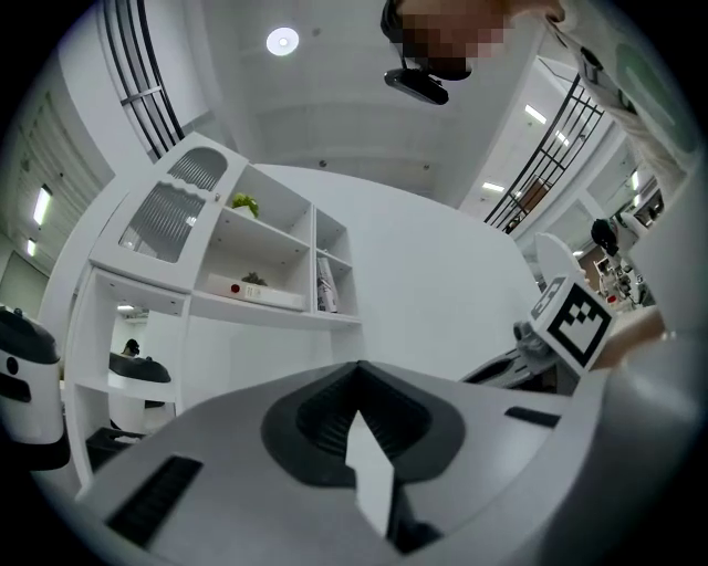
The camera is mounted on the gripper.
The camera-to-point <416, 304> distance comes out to 1.06 metres.
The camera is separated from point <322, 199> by 1.48 metres.
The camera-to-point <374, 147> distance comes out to 3.67 metres.
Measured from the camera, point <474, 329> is 1.01 metres away.
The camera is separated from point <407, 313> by 1.03 metres.
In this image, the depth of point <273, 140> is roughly 3.05 metres.
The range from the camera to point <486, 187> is 4.13 metres.
